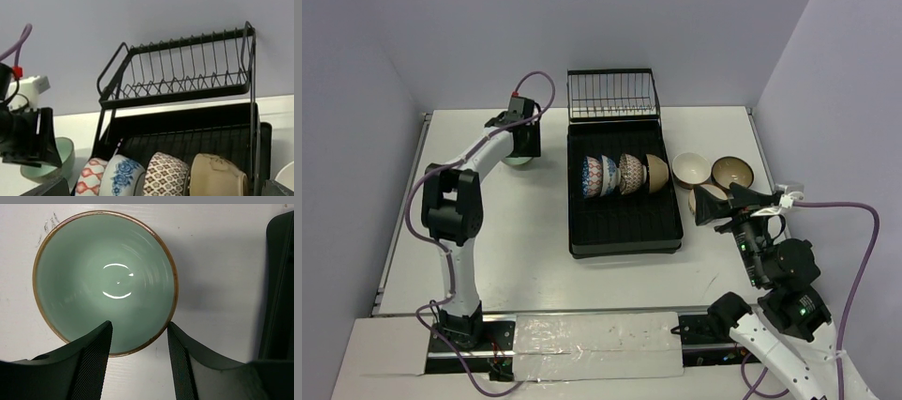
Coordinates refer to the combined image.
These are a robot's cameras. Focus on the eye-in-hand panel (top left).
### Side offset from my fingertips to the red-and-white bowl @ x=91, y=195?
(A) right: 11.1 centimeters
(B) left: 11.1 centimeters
(B) left: 11.1 centimeters

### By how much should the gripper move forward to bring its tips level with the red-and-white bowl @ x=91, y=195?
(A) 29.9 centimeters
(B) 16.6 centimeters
(B) 16.6 centimeters

